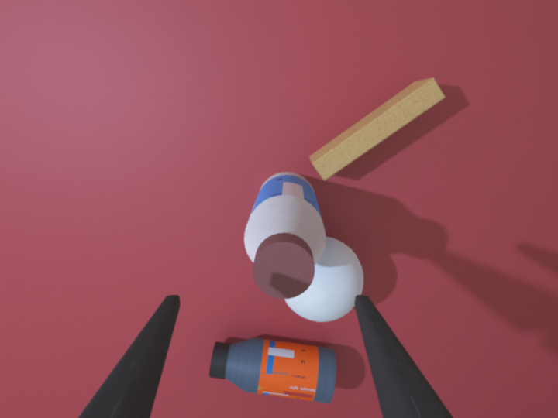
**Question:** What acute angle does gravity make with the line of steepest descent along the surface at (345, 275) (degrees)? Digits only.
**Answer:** 51

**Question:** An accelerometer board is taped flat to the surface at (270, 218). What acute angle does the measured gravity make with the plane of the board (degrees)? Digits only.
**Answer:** 22

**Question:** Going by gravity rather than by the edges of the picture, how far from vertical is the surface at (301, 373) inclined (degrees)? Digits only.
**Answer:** 56

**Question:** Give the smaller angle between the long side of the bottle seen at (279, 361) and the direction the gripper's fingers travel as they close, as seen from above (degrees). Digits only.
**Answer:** 7

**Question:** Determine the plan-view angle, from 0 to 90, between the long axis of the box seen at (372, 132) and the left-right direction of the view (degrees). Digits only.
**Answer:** 36

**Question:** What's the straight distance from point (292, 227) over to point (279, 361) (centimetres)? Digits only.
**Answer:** 17

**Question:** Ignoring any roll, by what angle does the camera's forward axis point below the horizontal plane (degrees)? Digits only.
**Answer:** 75

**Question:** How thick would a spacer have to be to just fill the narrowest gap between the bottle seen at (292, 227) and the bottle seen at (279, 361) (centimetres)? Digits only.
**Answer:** 10

